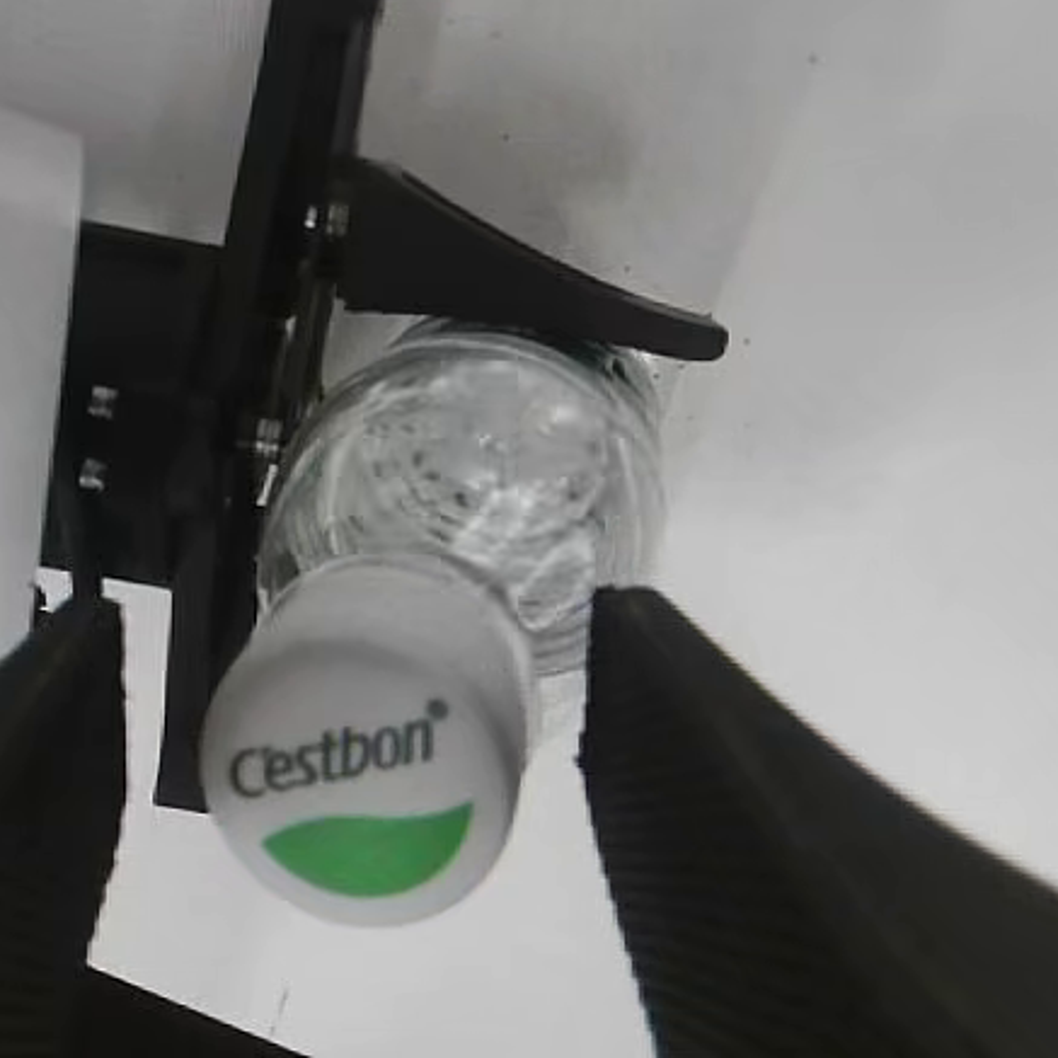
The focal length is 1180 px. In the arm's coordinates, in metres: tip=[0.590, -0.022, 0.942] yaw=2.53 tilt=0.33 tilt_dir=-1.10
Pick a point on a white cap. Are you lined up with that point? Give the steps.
White cap: at (366, 744)
Going straight down, the gripper lands at: (357, 681)
Offset right in the image ≈ 0.003 m
Offset up in the image ≈ -0.001 m
Image right, in the arm's axes = (cos(yaw), sin(yaw)) = (cos(2.53), sin(2.53)) = (-0.819, 0.574)
Image up, in the arm's axes = (-sin(yaw), cos(yaw)) = (-0.574, -0.819)
Move = offset right × image right + offset up × image up = 0.003 × (-0.819, 0.574) + (-0.001) × (-0.574, -0.819) = (-0.002, 0.003) m
Goal = tip + move = (0.590, -0.022) + (-0.002, 0.003) = (0.588, -0.019) m
Length of the move = √((-0.002)² + 0.003²) = 0.004 m
Lined up (within 0.02 m)? 0.004 < 0.02, so yes
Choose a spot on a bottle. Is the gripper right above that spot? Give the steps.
Bottle: at (473, 466)
Going straight down, the gripper lands at: (357, 681)
Offset right in the image ≈ 0.001 m
Offset up in the image ≈ 0.007 m
Image right, in the arm's axes = (cos(yaw), sin(yaw)) = (cos(2.53), sin(2.53)) = (-0.819, 0.574)
Image up, in the arm's axes = (-sin(yaw), cos(yaw)) = (-0.574, -0.819)
Move = offset right × image right + offset up × image up = 0.001 × (-0.819, 0.574) + 0.007 × (-0.574, -0.819) = (-0.005, -0.005) m
Goal = tip + move = (0.590, -0.022) + (-0.005, -0.005) = (0.585, -0.027) m
Length of the move = √((-0.005)² + (-0.005)²) = 0.007 m
Lined up (within 0.02 m)? 0.007 < 0.02, so yes
